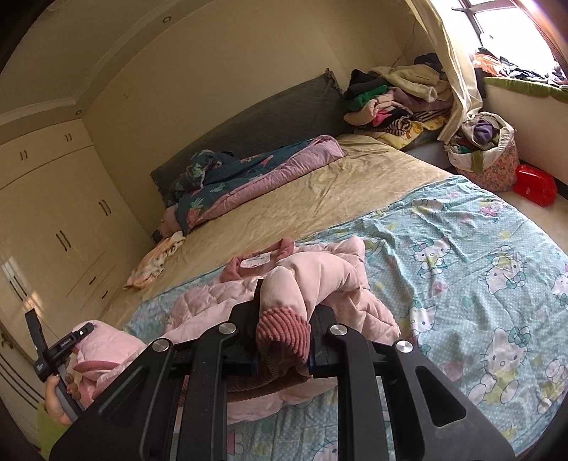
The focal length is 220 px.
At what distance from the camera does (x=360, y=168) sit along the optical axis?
929 millimetres

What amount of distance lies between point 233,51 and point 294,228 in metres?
2.152

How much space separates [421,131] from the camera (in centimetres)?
119.5

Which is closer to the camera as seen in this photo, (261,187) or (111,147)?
(261,187)

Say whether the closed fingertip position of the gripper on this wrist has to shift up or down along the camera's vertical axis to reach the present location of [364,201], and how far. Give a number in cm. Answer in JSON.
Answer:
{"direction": "up", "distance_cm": 13.9}

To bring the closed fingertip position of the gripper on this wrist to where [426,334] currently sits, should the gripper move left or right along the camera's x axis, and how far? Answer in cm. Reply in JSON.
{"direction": "right", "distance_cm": 20.5}

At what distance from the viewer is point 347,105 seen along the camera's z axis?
1.638 metres

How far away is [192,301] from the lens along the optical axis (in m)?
0.518

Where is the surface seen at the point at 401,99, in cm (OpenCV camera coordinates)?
(85.4, -96.2, 117.6)

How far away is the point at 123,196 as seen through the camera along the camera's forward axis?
7.872 feet

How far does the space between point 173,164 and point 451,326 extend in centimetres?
245.5

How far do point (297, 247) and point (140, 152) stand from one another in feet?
8.384

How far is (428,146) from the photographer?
121.0 cm

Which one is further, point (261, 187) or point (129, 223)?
point (129, 223)

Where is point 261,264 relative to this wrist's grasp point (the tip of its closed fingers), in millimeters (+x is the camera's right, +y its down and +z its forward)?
(-59, 51, 465)

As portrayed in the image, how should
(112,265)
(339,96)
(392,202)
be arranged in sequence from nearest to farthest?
1. (392,202)
2. (339,96)
3. (112,265)

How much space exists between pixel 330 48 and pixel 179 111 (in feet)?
5.721

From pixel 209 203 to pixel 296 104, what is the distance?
1216mm

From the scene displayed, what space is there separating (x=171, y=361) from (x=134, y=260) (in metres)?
2.923

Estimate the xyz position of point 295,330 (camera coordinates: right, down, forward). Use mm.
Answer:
(5, 36, 74)

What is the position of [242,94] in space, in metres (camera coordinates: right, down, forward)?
(-0.403, -1.405, 1.872)

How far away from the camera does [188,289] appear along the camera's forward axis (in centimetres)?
74.6

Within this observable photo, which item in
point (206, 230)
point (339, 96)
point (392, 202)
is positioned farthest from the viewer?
point (339, 96)

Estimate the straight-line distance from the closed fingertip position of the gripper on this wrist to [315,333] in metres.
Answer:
0.052

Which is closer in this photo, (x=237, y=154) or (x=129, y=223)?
(x=237, y=154)

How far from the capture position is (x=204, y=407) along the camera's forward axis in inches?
1.65

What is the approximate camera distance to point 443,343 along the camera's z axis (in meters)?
0.206
